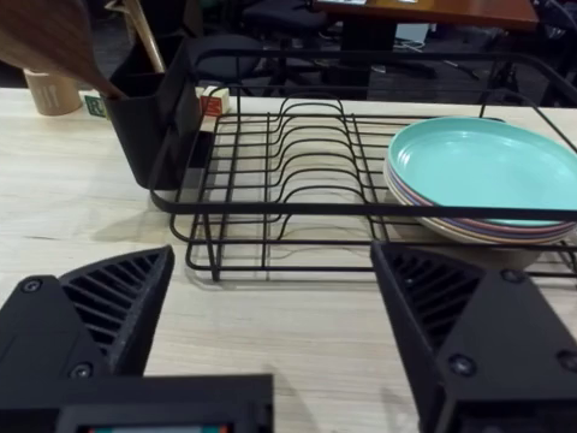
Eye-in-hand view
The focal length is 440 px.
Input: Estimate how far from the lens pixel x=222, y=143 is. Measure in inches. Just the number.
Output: 21.3
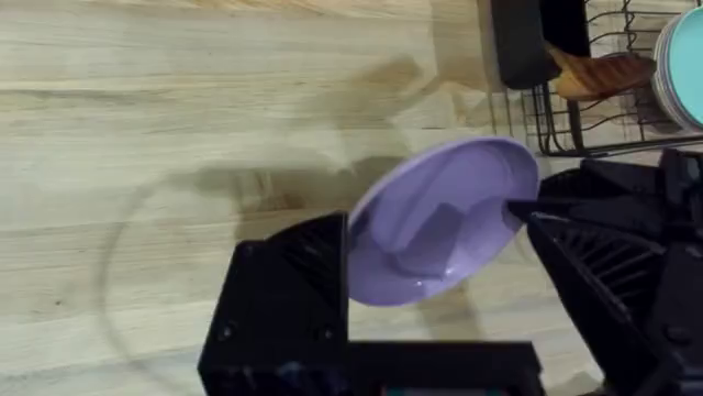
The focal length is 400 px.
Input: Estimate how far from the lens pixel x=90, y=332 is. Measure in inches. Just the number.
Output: 16.0
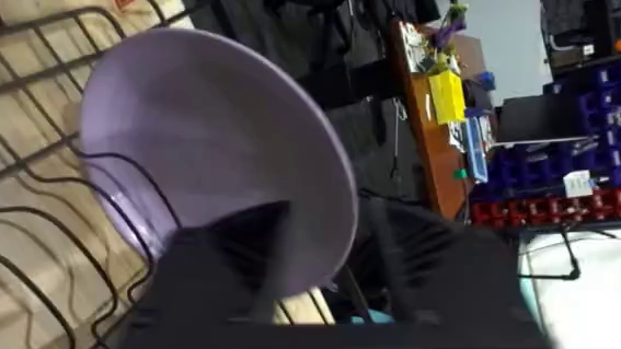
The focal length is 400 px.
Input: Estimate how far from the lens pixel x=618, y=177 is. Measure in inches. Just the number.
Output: 129.8
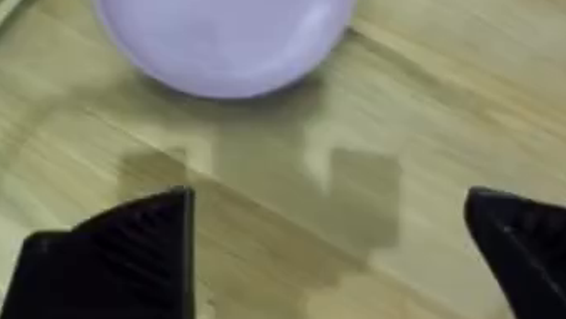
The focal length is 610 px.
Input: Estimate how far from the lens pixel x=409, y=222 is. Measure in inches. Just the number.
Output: 17.3
